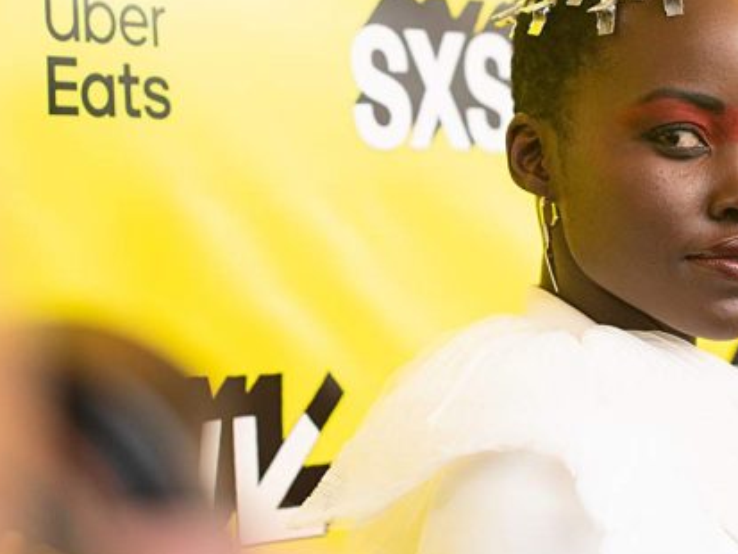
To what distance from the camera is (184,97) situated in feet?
3.62

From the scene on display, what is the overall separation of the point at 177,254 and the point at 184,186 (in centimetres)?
5

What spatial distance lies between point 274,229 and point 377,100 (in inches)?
6.0

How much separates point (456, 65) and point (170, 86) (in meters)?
0.28

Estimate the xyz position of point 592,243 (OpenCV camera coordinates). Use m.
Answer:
(0.13, -0.02, 0.83)

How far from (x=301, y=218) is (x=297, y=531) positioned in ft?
0.82

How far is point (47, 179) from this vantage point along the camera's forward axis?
3.43ft

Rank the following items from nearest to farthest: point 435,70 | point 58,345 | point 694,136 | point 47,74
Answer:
point 58,345 → point 694,136 → point 47,74 → point 435,70

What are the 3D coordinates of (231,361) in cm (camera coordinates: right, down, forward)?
(-11, 7, 113)

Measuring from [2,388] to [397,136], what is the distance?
1024 mm

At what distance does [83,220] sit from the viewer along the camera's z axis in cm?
106

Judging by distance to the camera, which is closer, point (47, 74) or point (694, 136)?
point (694, 136)

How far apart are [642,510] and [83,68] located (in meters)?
0.57

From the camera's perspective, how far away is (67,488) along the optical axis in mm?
223

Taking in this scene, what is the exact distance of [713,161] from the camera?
809 millimetres

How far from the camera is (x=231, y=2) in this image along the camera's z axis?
3.68ft

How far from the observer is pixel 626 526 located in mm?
675

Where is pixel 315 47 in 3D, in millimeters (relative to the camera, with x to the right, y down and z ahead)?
(-45, -191, 1168)

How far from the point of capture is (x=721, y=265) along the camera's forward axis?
81 cm

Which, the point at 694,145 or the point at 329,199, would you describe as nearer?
the point at 694,145

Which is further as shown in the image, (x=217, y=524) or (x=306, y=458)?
(x=306, y=458)

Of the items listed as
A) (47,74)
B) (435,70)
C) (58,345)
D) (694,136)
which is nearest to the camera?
(58,345)

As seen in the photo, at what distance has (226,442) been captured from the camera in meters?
1.13
